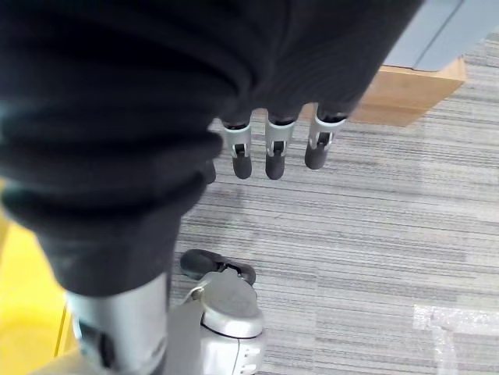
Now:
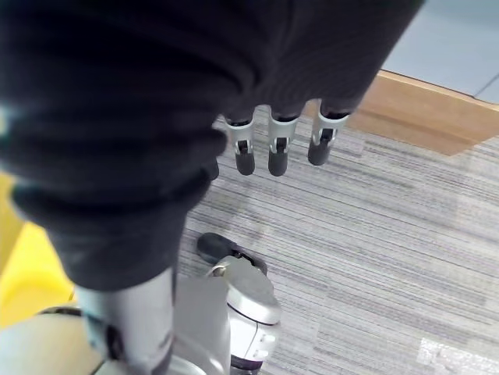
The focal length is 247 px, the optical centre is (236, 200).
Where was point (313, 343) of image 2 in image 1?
[313, 334]
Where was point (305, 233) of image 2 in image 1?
[285, 230]
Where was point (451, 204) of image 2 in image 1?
[415, 172]
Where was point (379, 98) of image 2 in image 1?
hidden
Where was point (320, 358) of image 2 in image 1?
[323, 347]
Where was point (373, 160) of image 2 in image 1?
[335, 145]
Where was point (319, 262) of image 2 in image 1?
[304, 255]
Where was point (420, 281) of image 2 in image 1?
[401, 251]
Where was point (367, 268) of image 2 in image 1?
[350, 250]
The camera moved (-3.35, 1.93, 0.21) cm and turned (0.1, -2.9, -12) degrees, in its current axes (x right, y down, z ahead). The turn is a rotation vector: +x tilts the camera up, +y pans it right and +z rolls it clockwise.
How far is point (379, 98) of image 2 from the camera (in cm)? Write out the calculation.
In image 1: hidden, so can't triangulate
Estimated depth ≈ 51.0 cm
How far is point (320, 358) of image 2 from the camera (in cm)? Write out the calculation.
In image 1: (323, 347)
Lens distortion: small
Without the rotation = (323, 347) rotated by (-0.1, 2.9, 12) degrees = (304, 366)
Parallax in x = 304 - 320 = -16 px
Pixels from centre = 304 - 236 = 68 px
Depth = (focal length × move right - pixels from centre × move ahead) / parallax = (247 × (-3.35) - 68 × 0.21) / (-16) = (-827.45 - 14.28) / (-16) = -841.73 / (-16) = 52.6 cm
